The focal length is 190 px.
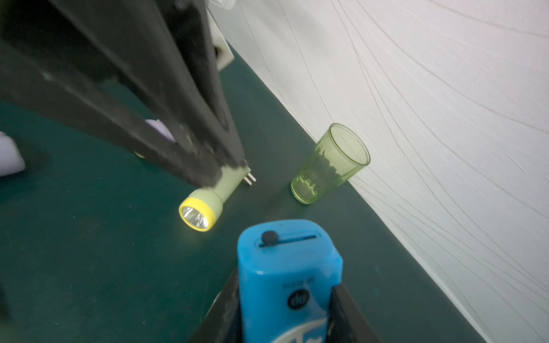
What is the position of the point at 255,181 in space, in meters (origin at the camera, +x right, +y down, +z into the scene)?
(-0.043, 0.023, 0.363)

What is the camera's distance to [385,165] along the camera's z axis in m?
0.471

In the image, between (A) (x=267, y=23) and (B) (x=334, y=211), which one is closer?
(B) (x=334, y=211)

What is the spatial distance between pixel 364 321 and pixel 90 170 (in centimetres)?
31.5

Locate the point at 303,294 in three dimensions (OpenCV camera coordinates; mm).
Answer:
(9, 40, 66)

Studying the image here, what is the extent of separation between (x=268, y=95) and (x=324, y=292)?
57.3 centimetres

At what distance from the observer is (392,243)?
0.480 m

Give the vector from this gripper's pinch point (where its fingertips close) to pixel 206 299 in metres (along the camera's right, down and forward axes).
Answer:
(-0.084, 0.092, 0.129)

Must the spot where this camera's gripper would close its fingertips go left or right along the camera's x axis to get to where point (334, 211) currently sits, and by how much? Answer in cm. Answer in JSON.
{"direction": "right", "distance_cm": 12.7}

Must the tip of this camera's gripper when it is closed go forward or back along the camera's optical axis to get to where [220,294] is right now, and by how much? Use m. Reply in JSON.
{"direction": "back", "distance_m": 0.022}

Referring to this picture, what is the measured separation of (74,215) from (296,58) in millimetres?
520

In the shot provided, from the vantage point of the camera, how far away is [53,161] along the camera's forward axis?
223 mm

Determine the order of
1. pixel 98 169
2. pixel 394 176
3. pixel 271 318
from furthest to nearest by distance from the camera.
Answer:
pixel 394 176, pixel 98 169, pixel 271 318

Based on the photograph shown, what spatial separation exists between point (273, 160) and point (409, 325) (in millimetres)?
392

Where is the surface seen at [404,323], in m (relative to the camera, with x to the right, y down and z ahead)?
(0.233, 0.268, 0.355)

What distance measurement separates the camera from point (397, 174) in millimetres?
461

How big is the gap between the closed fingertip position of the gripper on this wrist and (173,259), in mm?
191

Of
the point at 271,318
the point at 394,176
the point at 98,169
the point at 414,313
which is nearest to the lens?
the point at 271,318

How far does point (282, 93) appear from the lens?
1.894 feet

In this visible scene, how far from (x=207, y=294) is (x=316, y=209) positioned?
252mm

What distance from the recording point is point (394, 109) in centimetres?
42.6

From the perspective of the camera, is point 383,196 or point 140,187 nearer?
point 140,187

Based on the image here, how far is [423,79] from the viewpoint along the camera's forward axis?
378 millimetres

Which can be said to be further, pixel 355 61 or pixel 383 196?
pixel 383 196

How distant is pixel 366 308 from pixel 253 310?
0.361m

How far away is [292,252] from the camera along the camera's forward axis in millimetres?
69

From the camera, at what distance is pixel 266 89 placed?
604 mm
